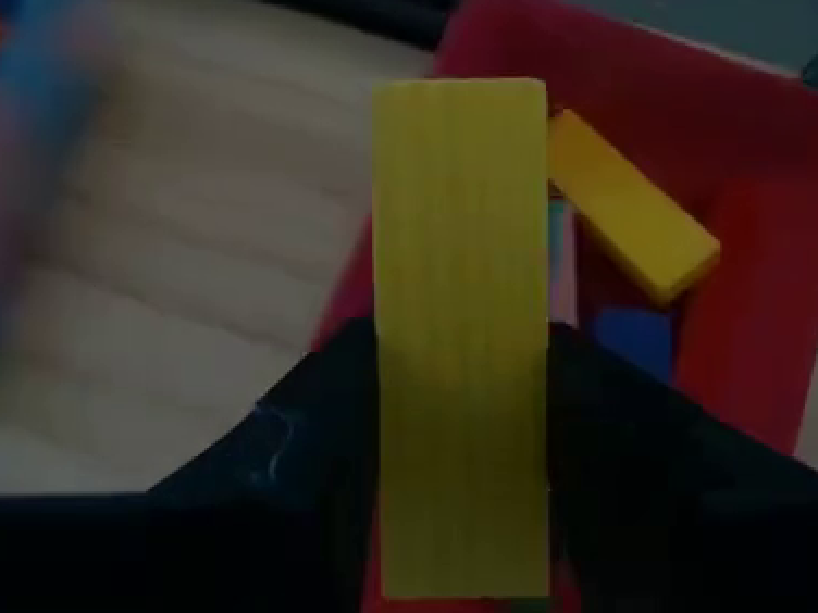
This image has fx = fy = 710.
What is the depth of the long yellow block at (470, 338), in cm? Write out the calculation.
Real size ≈ 2.3 cm
Edges: (378, 340), (547, 338)
Size in the image = √((547 - 378)² + (340 - 338)²) = 169 px
Depth = focal length × real size / size in the image = 710 × 2.3 / 169 = 9.7 cm
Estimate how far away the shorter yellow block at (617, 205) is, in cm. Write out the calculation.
Real size ≈ 2.6 cm
Edges: (593, 231), (645, 178)
Size in the image = √((645 - 593)² + (231 - 178)²) = 74 px
Depth = focal length × real size / size in the image = 710 × 2.6 / 74 = 24.9 cm
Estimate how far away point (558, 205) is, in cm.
24.2
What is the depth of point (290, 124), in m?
0.282
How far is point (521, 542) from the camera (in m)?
0.096
